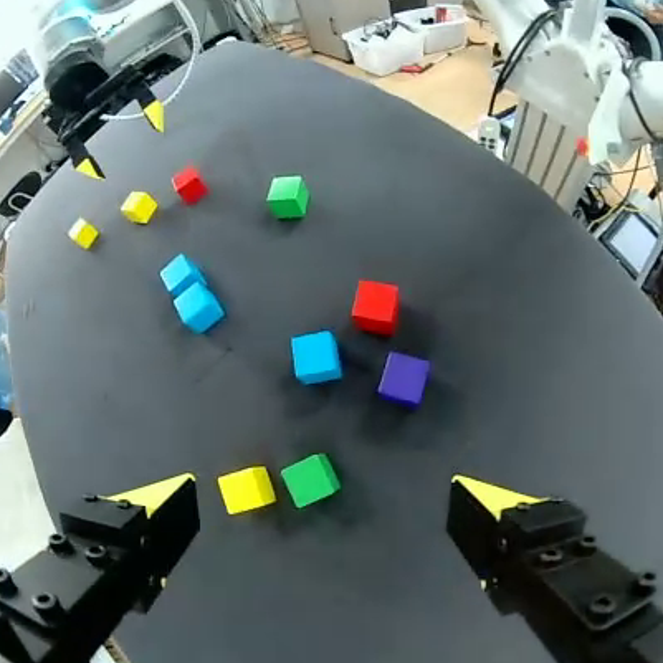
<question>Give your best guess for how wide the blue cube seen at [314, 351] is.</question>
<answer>About 3.4 centimeters across.</answer>
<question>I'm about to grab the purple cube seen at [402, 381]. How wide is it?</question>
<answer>Somewhere near 2.9 centimeters.</answer>
